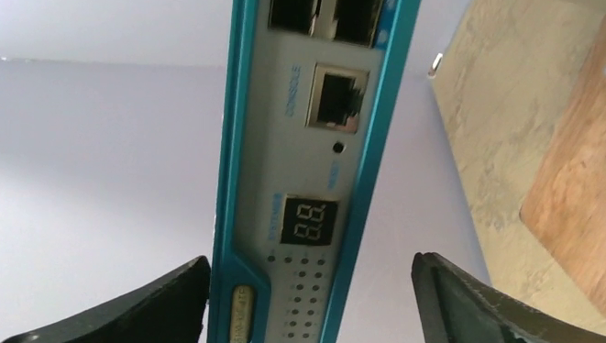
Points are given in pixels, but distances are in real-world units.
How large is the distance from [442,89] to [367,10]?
64.6 cm

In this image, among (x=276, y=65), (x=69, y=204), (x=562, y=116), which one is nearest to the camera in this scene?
(x=276, y=65)

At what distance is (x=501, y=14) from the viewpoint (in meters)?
0.505

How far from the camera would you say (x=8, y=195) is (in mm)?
556

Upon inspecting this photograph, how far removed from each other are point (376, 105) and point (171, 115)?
1.987 ft

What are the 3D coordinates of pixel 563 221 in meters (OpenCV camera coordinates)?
(0.268, 0.051, 0.377)

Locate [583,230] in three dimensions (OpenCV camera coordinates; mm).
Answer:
(270, 56, 350)

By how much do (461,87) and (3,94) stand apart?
0.702 metres

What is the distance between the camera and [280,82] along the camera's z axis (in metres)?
0.096

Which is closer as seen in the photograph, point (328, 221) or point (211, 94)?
point (328, 221)

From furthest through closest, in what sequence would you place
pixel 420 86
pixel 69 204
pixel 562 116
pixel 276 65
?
pixel 420 86 > pixel 69 204 > pixel 562 116 > pixel 276 65

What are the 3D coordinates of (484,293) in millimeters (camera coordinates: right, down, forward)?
(48, 32, 98)

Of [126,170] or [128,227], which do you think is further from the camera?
[126,170]

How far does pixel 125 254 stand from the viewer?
0.530 meters

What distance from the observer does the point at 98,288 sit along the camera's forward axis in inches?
19.86

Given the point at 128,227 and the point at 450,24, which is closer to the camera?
the point at 128,227

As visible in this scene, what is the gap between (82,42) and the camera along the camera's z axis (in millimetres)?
655

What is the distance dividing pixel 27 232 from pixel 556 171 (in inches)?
25.23

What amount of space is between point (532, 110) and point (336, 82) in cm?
43.7

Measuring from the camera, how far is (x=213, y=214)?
22.65 inches

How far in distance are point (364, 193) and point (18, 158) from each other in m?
0.632

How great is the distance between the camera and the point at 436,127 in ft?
2.310

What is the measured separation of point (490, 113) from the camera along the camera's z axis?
20.93 inches
